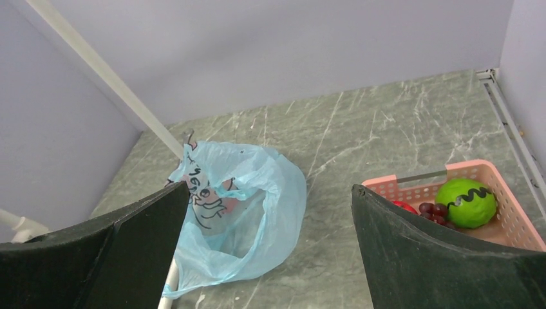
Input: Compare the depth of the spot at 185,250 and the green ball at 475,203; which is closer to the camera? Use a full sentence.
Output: Between the spot at 185,250 and the green ball at 475,203, the lens is nearest to the green ball at 475,203.
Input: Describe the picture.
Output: Two dark gripper fingers reach over a grey surface with an open light blue plastic bag on the left and a pinkish bin holding green, red and dark purple items on the right.
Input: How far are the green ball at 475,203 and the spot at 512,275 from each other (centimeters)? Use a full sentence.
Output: Taking depth into account, the green ball at 475,203 and the spot at 512,275 are 44.6 cm apart.
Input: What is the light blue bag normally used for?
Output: It is normally used for holding or carrying things.
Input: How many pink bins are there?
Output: There is one pink bin.
